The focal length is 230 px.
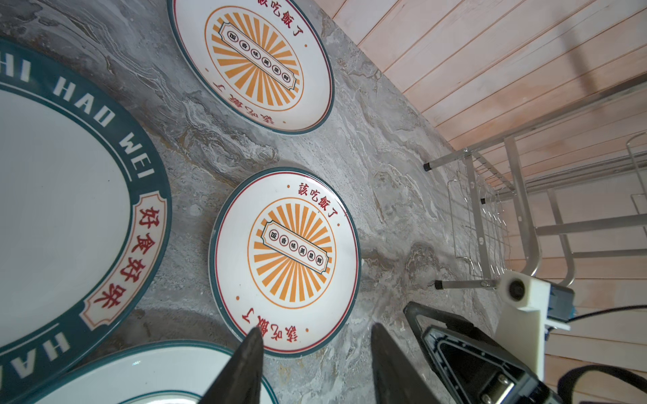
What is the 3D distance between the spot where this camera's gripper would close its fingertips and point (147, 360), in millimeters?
129

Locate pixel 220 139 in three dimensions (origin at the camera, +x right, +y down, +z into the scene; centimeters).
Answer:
(-9.8, -6.5, 23.0)

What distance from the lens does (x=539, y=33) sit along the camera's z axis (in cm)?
38.5

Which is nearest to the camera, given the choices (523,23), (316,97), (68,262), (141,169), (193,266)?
(68,262)

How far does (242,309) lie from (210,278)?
40 millimetres

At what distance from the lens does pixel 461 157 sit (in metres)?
0.43

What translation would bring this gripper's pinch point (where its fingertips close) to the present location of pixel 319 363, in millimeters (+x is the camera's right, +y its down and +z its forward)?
(3, 106, 151)

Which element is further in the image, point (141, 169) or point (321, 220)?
point (321, 220)

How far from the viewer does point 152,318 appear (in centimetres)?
17.0

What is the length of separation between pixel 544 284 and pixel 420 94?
43.0 cm

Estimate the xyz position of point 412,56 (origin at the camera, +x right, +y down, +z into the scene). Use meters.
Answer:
(0.187, -0.276, 0.441)

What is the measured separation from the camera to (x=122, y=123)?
0.17 m

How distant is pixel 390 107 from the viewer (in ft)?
1.49

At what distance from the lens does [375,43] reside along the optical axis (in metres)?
0.43

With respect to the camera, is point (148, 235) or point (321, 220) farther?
point (321, 220)

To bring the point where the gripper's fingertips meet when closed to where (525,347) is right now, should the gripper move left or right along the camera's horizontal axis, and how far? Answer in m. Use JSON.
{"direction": "right", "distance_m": 0.189}

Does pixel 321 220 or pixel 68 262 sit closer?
pixel 68 262

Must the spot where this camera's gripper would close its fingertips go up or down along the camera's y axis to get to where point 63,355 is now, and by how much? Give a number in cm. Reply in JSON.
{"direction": "down", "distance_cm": 2.7}

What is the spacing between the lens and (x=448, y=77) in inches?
18.45

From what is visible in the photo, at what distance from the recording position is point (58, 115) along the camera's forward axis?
15.5 cm

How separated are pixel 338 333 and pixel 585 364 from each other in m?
0.73

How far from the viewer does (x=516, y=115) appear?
53.0 cm

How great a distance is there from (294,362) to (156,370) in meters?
0.12

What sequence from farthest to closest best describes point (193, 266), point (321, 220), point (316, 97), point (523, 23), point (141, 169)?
point (523, 23), point (316, 97), point (321, 220), point (193, 266), point (141, 169)

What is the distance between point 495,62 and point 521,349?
0.47 m

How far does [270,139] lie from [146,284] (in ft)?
0.59

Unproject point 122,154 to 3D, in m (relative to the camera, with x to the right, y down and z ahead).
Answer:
(-0.145, -0.037, 0.169)
